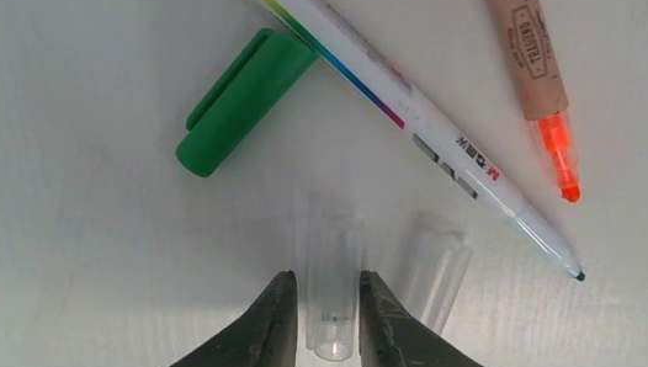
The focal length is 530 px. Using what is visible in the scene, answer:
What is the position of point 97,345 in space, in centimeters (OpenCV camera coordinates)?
(-6.7, 4.8, 15.5)

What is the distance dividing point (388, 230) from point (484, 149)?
0.111 ft

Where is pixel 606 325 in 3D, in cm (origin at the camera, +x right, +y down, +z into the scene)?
(8.6, 4.3, 15.6)

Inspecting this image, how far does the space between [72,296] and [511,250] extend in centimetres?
12.7

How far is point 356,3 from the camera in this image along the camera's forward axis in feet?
0.44

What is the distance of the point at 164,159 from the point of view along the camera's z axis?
0.14m

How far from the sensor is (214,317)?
0.15m

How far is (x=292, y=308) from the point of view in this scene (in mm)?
121

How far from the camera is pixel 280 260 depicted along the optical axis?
14.9cm

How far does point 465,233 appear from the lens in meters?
0.15

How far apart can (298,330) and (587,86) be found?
0.10 metres

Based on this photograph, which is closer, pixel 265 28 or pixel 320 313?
pixel 265 28

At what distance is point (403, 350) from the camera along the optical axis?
0.09 meters

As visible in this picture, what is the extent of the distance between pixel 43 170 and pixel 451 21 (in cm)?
11.3

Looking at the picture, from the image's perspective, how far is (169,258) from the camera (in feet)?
0.49

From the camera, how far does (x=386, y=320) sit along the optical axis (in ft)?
0.34

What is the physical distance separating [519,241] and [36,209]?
0.13 meters

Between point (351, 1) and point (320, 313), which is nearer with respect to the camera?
point (351, 1)

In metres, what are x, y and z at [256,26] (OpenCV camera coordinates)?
(-0.017, -0.039, 0.134)
